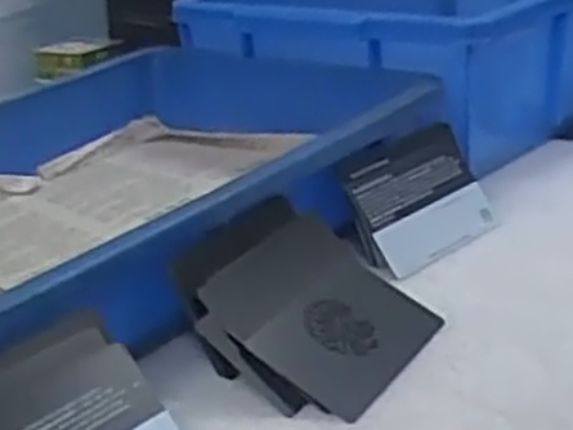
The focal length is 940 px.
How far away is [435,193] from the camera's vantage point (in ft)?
1.636

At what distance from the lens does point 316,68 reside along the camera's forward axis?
582 mm

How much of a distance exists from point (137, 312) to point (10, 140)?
0.241 meters

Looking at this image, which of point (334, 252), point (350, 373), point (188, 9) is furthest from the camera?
point (188, 9)

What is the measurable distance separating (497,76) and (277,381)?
10.50 inches

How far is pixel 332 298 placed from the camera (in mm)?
413

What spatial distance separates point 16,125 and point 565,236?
0.330 metres

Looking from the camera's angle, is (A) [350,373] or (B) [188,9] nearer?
(A) [350,373]

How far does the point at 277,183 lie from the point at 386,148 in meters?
0.076

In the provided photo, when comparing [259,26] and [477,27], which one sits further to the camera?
[259,26]

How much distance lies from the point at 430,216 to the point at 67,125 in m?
0.258

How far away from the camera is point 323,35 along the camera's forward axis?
0.566 m

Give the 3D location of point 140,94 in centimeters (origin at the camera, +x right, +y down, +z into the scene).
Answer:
(-10.1, -8.3, 65.3)

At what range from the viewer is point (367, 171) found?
0.479 meters

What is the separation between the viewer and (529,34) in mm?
558

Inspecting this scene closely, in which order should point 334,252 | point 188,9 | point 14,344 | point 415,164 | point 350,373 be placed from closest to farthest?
point 14,344 < point 350,373 < point 334,252 < point 415,164 < point 188,9

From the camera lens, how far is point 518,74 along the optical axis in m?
0.575

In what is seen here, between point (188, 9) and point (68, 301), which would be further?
point (188, 9)

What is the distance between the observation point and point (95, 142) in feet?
2.059

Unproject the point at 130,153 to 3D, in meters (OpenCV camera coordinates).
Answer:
(-0.105, -0.042, 0.635)

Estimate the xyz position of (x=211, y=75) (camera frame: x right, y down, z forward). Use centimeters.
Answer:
(-5.0, -9.3, 63.4)

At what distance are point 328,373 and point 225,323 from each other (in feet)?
0.150

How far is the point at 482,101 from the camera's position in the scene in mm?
563
